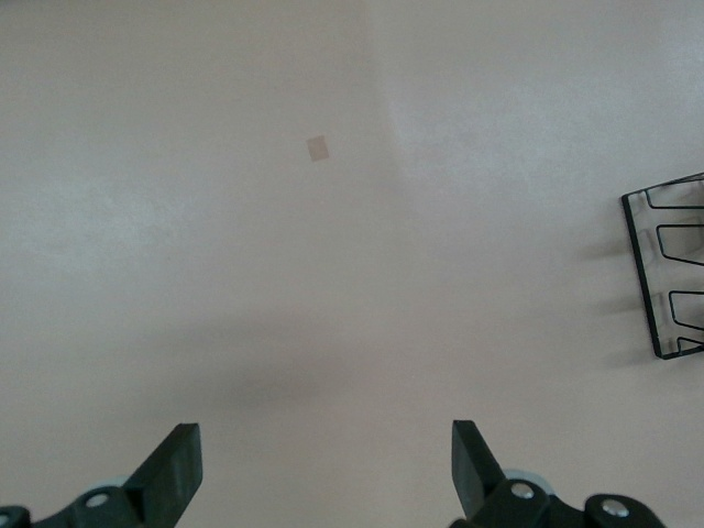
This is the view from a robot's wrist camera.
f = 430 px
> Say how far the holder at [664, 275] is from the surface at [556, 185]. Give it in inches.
7.3 in
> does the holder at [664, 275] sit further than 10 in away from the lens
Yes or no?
Yes
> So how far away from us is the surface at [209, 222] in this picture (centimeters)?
57.0 cm
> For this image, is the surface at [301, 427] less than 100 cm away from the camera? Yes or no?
Yes
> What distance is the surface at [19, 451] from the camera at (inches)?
24.2 in
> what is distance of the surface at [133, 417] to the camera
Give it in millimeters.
603 mm
